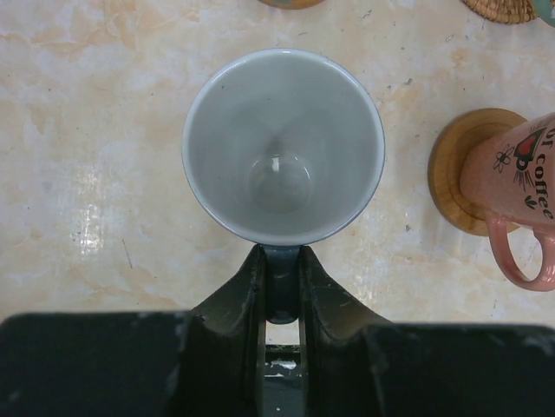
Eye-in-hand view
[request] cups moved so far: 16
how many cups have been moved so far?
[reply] 16 cups
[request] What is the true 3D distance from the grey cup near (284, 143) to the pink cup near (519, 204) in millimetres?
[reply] The distance is about 126 millimetres.
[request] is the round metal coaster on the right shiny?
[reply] it's wooden, not metal
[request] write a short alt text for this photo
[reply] a black gripper at the handle of an empty cup, seen from above, with another mug off to the right.
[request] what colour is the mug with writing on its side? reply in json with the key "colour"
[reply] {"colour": "pink"}
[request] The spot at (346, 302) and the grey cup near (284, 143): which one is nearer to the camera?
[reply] The spot at (346, 302) is the nearer one.
